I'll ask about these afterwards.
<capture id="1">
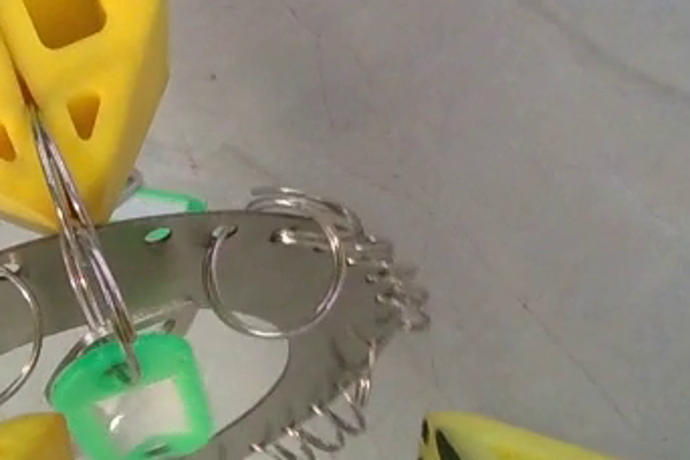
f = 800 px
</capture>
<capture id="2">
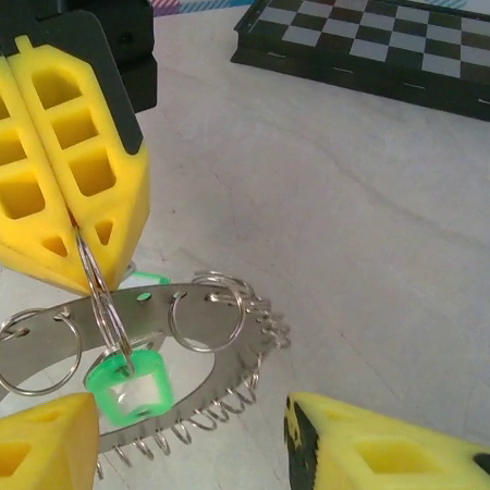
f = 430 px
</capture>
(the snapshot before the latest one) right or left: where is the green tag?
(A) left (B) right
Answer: (A)
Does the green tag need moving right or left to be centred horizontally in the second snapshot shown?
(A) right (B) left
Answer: (A)
